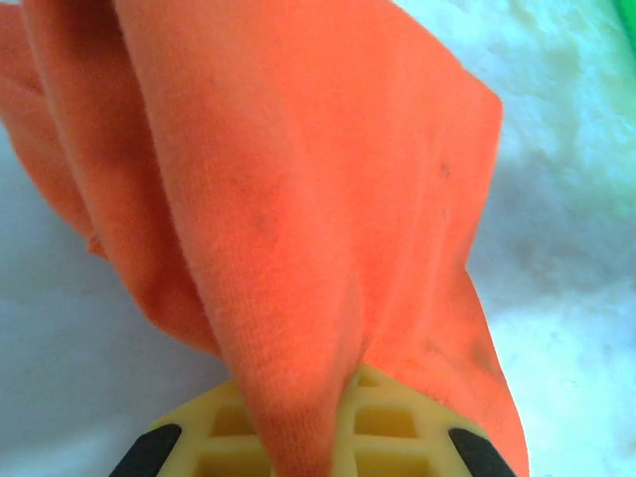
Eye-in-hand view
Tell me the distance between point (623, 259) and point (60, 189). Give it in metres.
0.354 metres
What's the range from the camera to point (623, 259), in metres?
0.286 metres
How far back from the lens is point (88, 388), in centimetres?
13.0 centimetres
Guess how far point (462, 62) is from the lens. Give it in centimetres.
26.4 centimetres
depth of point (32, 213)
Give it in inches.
5.3 inches
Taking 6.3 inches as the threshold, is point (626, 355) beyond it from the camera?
yes
